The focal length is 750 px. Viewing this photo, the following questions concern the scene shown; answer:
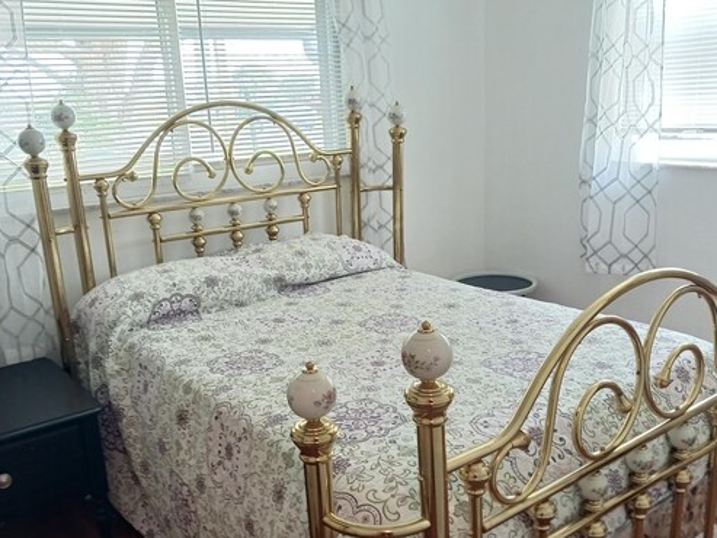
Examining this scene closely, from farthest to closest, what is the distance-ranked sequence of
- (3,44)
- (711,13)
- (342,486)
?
1. (711,13)
2. (3,44)
3. (342,486)

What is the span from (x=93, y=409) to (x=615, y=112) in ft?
7.52

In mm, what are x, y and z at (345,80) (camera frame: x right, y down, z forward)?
(-56, -809, 3234)

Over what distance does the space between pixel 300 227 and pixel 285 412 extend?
1.64 meters

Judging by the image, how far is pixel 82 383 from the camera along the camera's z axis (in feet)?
8.61

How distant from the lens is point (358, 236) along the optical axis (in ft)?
10.9

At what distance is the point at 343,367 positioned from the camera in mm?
1996

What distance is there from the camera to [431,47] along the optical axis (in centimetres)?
358

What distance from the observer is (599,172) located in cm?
317

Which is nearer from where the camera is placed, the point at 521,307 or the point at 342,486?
the point at 342,486

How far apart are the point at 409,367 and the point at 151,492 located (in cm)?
143

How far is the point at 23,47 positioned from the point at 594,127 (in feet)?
7.23

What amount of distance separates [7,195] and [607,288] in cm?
251

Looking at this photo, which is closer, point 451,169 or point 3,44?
point 3,44

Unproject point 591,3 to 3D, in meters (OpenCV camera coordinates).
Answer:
(1.01, -1.15, 3.27)

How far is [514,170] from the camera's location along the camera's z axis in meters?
3.75

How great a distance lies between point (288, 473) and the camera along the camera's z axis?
5.07 ft

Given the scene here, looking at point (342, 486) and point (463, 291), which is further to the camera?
point (463, 291)

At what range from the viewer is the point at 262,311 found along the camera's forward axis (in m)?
2.54

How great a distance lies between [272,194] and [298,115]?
1.33ft

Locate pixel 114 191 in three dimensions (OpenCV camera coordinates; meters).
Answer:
(-0.88, -0.28, 2.71)

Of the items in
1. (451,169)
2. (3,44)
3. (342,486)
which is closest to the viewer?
(342,486)

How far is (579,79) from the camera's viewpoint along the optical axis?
3.36 metres
